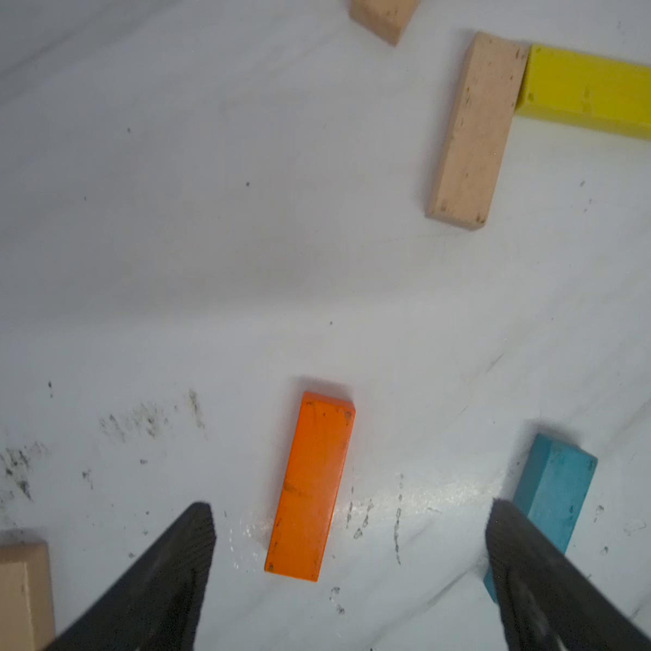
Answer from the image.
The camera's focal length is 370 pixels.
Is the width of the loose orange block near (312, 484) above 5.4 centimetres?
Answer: no
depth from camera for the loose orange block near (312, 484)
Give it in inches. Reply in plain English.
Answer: From the viewpoint of this photo, the loose orange block near (312, 484) is 7.5 inches away.
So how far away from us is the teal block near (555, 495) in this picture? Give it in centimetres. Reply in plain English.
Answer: The depth of the teal block near (555, 495) is 19.7 centimetres.
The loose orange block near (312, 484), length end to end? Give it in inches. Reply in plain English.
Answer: A ruler laid along the loose orange block near (312, 484) would read about 3.6 inches.
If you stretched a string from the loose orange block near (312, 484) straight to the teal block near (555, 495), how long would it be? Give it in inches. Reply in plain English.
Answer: The loose orange block near (312, 484) and the teal block near (555, 495) sit about 5.1 inches from each other.
